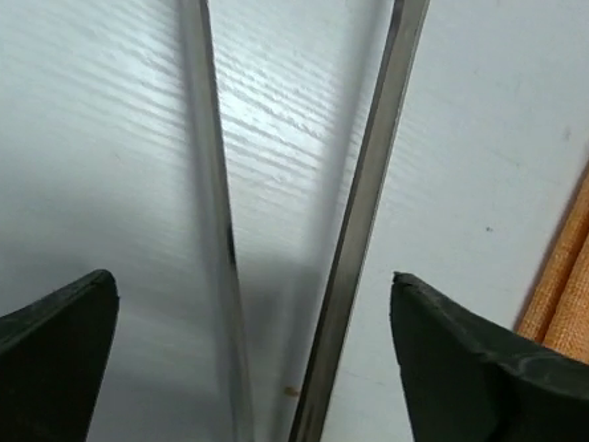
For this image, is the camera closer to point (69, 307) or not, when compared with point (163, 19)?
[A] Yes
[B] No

[A]

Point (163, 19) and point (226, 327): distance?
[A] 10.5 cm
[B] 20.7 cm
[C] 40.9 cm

[A]

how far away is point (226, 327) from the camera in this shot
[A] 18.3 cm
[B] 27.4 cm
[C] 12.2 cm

[A]

